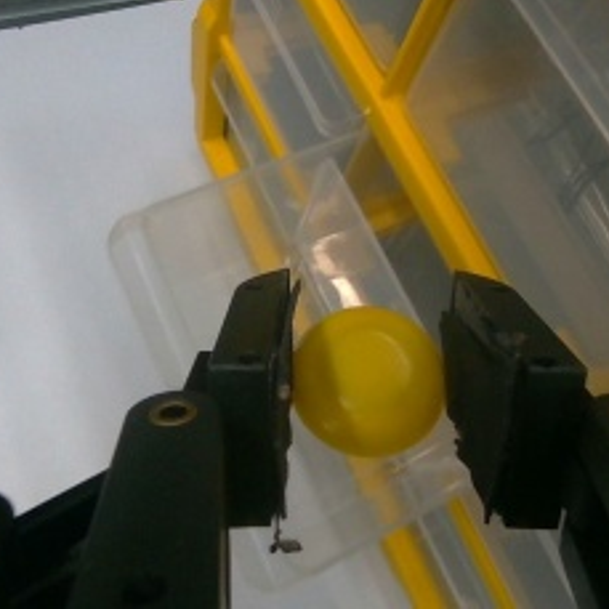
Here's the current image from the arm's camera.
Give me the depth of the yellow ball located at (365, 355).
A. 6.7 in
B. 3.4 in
B
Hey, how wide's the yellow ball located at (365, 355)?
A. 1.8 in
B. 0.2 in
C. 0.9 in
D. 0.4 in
C
